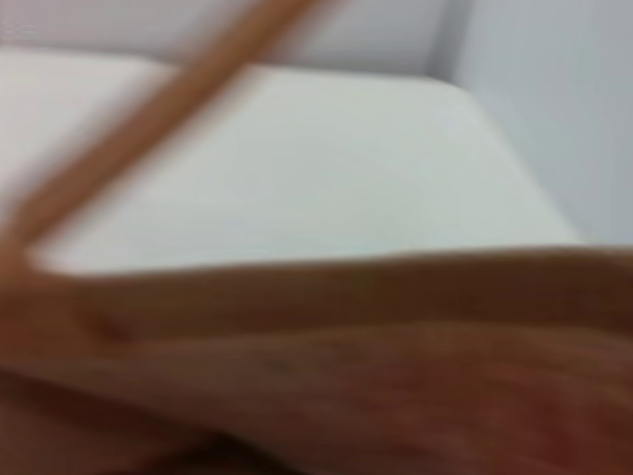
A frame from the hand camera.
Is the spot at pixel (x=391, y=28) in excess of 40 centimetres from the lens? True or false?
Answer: True
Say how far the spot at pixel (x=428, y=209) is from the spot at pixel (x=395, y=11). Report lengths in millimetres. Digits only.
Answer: 262
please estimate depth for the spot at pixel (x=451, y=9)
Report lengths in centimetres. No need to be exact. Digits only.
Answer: 82
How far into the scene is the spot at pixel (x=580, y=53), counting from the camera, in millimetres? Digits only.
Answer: 655
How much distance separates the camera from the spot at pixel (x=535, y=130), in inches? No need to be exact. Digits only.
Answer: 28
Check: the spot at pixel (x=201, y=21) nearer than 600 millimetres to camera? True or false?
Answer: False
